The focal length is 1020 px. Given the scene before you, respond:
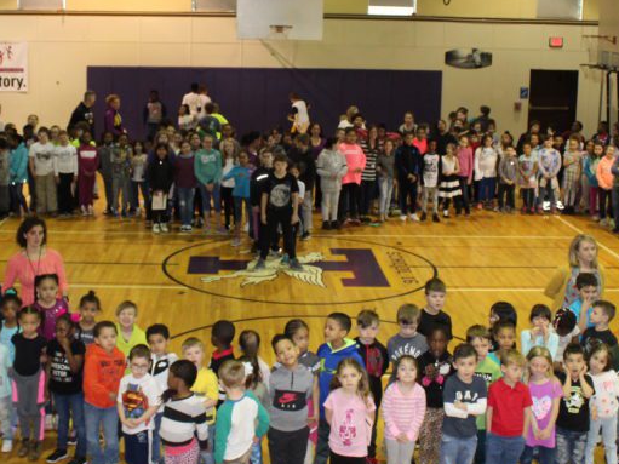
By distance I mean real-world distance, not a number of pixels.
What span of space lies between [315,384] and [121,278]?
19.8 ft

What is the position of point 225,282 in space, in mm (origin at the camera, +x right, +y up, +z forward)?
(-1030, -623, 12492)

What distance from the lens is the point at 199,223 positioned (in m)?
15.6

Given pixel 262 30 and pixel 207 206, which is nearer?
pixel 207 206

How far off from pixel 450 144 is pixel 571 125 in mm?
6758

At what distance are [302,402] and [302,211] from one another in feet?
25.5

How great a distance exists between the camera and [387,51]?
70.4 feet

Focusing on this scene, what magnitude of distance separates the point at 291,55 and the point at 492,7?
14.4 feet

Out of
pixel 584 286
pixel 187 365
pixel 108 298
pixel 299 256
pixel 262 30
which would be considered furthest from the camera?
pixel 262 30

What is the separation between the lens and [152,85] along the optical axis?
21.0 metres

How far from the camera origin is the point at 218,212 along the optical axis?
53.2 ft

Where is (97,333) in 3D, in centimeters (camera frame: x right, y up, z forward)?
(-151, -72, 719)

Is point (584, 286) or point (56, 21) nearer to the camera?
point (584, 286)

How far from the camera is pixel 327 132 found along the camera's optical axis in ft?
71.0

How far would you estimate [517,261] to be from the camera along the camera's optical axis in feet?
46.1

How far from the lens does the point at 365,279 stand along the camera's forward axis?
12843 millimetres

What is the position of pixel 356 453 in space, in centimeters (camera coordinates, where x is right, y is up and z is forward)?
(31, -147, 687)

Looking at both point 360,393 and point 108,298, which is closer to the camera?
point 360,393

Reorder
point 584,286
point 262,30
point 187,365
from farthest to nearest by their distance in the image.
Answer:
point 262,30, point 584,286, point 187,365

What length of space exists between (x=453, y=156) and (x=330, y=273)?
4.20 metres

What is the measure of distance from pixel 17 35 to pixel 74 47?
121cm

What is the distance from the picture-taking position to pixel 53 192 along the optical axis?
15.9 meters

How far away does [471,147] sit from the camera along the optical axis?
55.4 feet
